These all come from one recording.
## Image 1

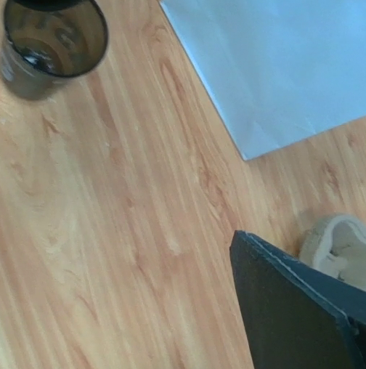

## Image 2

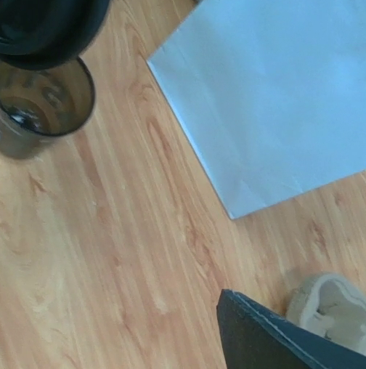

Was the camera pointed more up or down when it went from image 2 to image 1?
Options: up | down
down
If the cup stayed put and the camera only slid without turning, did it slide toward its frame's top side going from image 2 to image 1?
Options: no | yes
no
